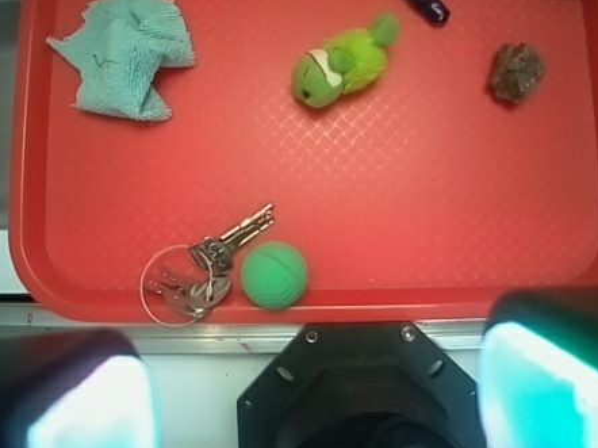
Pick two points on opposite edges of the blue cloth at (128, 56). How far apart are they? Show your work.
Real size ≈ 7.6 cm
Edges: (81, 79), (187, 30)
Size in the image = √((187 - 81)² + (79 - 30)²) = 117 px
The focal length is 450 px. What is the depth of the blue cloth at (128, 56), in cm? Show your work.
Distance from the camera = focal length · real size / size in the image = 450 · 7.6 / 117 = 29.2 cm
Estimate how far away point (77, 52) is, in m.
0.292
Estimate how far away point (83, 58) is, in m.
0.290
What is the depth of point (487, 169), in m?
0.298
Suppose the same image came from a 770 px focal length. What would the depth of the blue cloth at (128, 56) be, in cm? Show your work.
Distance from the camera = focal length · real size / size in the image = 770 · 7.6 / 117 = 50.0 cm
